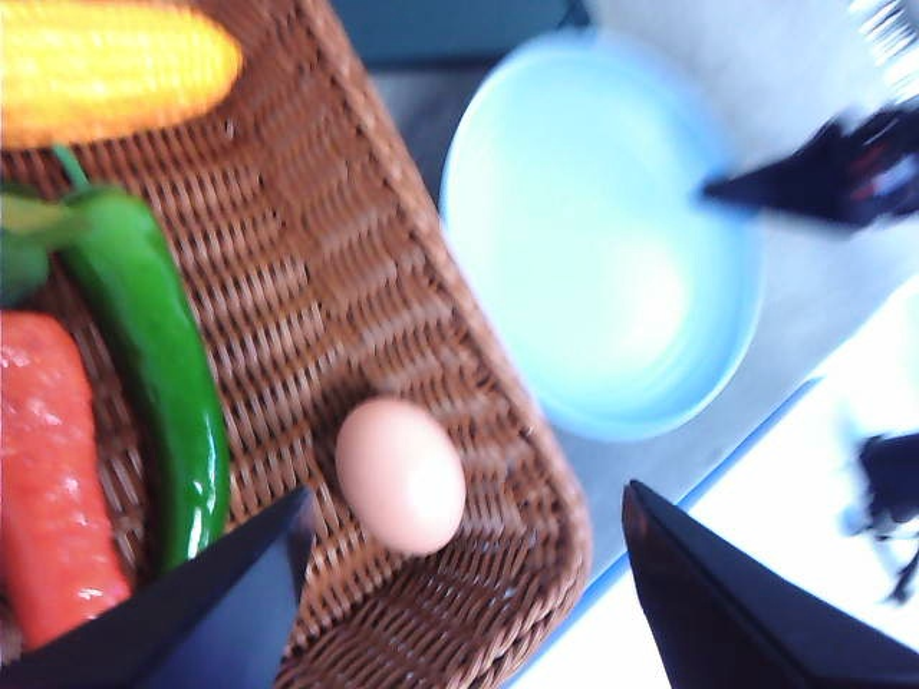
What's the grasp width for the egg located at <397, 460>? Give it in millimetres. roughly 42mm
From the image, estimate how long the egg located at <397, 460> really is. Give it in millimetres. roughly 59mm
Of the two, the egg located at <397, 460> and the dark woven basket located at <289, 200>, which one is farther back? the dark woven basket
Checking: how far is the yellow corn cob located at <94, 71> from the egg located at <397, 460>? Give it in millimetres. roughly 158mm
